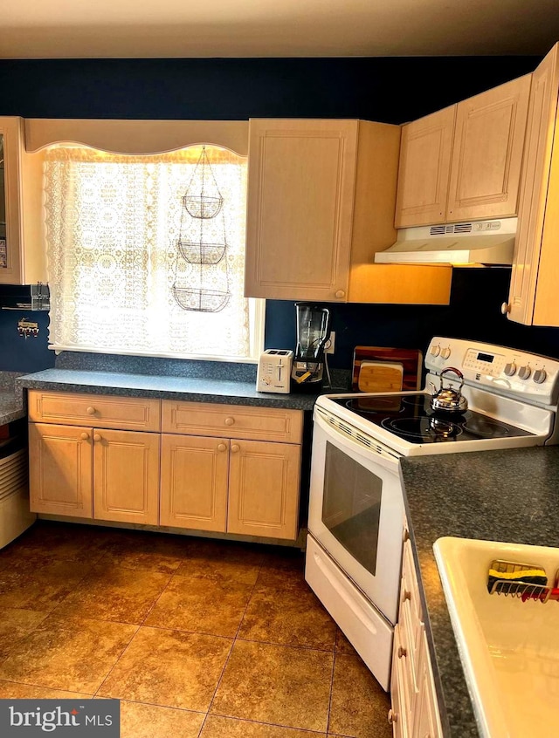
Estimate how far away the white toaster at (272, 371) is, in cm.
285.4
